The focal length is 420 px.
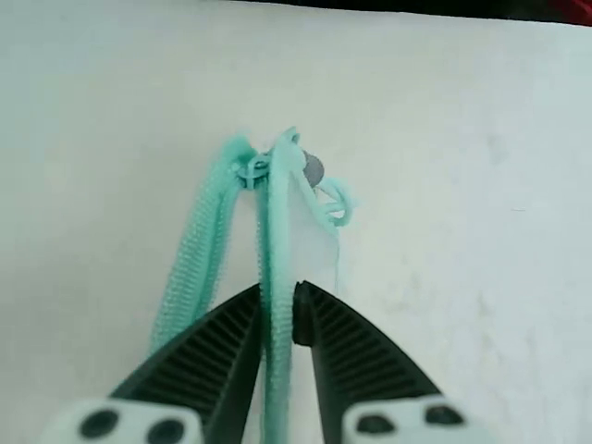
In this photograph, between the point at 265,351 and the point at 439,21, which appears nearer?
the point at 265,351

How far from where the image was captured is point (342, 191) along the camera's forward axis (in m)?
0.333

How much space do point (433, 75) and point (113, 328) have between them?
0.329 m

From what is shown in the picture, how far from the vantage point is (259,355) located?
0.128 metres

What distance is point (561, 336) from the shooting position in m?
0.294

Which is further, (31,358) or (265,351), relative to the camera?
(31,358)

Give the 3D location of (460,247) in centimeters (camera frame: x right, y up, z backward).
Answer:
(11.7, -1.9, -31.4)

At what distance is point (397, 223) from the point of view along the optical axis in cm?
32.3

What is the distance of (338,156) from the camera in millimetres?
340

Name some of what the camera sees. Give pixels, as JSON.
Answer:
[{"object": "pouch", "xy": [195, 251]}]

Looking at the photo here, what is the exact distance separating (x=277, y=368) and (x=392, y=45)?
0.314 metres

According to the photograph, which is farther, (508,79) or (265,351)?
(508,79)

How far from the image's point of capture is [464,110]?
1.115 ft

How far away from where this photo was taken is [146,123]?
364mm

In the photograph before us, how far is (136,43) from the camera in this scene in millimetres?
384

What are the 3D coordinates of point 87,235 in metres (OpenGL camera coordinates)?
(-0.179, -0.011, -0.345)

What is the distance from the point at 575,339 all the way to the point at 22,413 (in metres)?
0.411

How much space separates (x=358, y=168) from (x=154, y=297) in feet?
0.625
